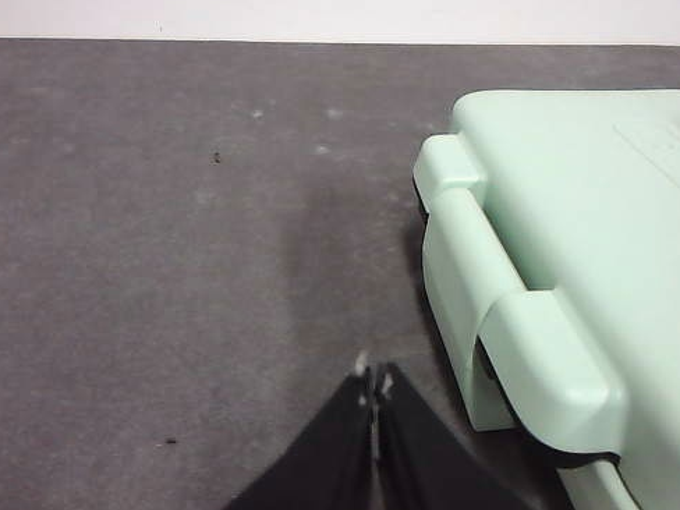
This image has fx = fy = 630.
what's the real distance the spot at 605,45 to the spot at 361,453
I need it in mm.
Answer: About 741 millimeters apart.
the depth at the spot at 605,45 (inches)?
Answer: Close to 28.2 inches.
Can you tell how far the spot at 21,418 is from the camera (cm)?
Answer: Its depth is about 25.9 centimeters.
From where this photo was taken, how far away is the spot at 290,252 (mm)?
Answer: Around 355 millimeters.
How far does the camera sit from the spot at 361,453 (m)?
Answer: It's roughly 0.101 meters from the lens.
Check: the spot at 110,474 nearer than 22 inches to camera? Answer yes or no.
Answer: Yes
